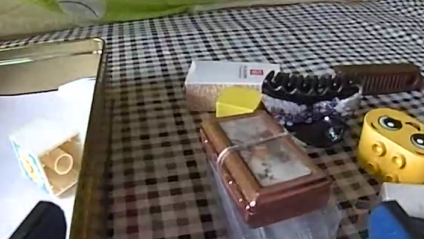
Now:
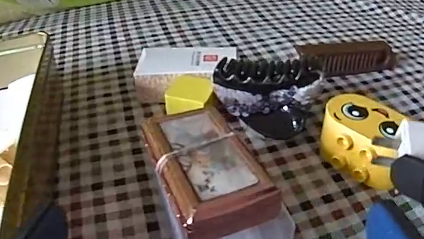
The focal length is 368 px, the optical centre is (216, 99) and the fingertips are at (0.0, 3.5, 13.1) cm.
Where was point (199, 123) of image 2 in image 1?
[255, 124]
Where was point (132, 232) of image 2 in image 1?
[186, 222]
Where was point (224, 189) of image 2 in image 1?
[282, 178]
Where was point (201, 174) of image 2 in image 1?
[260, 165]
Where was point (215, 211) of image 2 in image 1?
[275, 195]
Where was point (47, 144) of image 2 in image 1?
[102, 141]
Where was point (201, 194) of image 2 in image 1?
[261, 181]
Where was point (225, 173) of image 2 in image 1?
[282, 165]
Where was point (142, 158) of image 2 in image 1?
[194, 158]
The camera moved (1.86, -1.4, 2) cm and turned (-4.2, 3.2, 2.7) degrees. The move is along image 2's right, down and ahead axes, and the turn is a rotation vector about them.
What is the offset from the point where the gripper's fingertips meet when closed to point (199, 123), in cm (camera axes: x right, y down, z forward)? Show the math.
Same point in image 1: (255, 124)
Lens distortion: small
Corrected for the turn = (255, 124) rotated by (4.2, -3.2, -2.7) degrees = (235, 96)
Shift in x = 235 - 199 = 36 px
Pixels from centre = 235 - 216 = 19 px
Depth = (focal length * move right - pixels from centre * move ahead) / shift = (368 * 1.86 - 19 * 2) / 36 = (684.48 - 38) / 36 = 646.48 / 36 = 18.0 cm
Right of the camera = (x - centre x) * depth / focal length = (199 - 216) * 18.0 / 368 = -0.8 cm
Down from the camera = (y - centre y) * depth / focal length = (123 - 99) * 18.0 / 368 = 1.2 cm
From the fingertips = (right, down, depth) - fingertips = (-0.8, 1.2, 18.0) - (0.0, 3.5, 13.1) = (-0.8, -2.3, 4.9) cm
Would the fingertips close on that exact spot? no
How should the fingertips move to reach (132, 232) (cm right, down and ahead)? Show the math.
Same point in image 1: (186, 222)
Lens distortion: too large to triangulate
Depth ~ 17.6 cm
Right of the camera ~ -4.3 cm
Down from the camera ~ 6.8 cm
From the fingertips = (right, down, depth) - fingertips = (-4.3, 6.8, 17.6) - (0.0, 3.5, 13.1) = (-4.3, 3.3, 4.5) cm
Would the fingertips close on that exact spot? no
